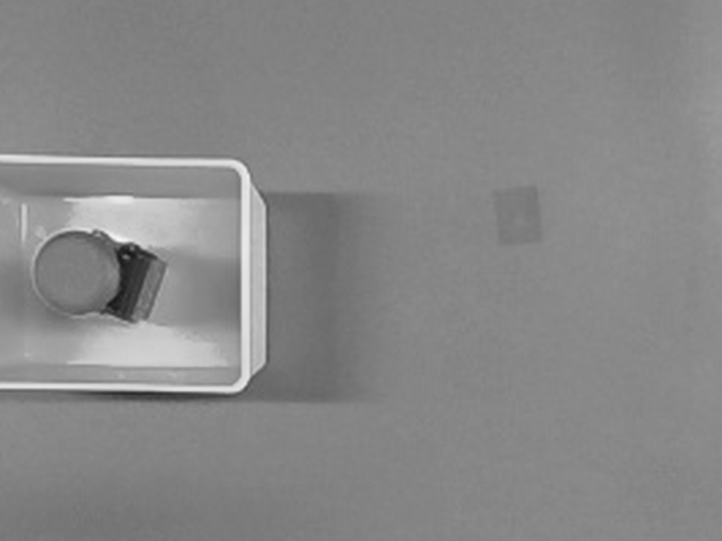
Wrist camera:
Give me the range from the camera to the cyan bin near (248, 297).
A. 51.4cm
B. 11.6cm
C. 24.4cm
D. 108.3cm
A. 51.4cm
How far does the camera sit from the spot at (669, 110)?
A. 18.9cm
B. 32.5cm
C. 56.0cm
C. 56.0cm
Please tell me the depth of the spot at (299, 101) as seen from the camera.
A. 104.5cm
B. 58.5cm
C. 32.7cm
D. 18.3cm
B. 58.5cm
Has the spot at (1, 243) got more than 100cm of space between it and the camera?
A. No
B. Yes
A. No
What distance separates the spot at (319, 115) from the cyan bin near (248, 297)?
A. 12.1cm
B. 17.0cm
A. 12.1cm
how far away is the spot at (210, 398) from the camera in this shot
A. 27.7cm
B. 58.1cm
B. 58.1cm
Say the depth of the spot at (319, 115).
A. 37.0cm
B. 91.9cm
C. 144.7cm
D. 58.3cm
D. 58.3cm
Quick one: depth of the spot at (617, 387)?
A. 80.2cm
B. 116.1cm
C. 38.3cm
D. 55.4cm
D. 55.4cm
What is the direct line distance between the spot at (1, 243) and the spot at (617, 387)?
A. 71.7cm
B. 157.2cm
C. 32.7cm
C. 32.7cm
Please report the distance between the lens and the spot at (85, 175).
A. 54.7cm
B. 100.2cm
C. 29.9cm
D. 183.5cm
A. 54.7cm
